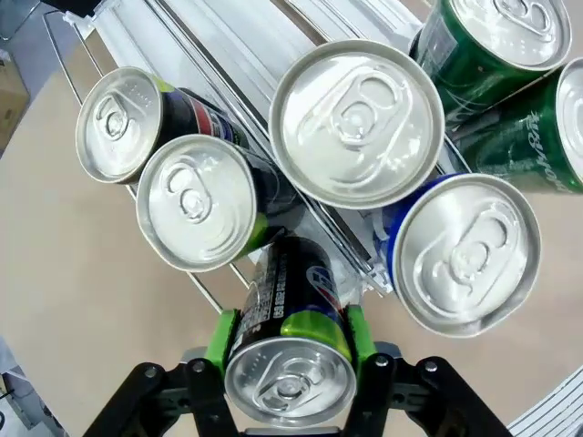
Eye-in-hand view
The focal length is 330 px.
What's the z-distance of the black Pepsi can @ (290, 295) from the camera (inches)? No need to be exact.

Approx. 5 in.

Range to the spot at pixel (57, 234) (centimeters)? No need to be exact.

Approx. 29 cm.

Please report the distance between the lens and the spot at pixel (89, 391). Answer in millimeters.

Approx. 309 mm.

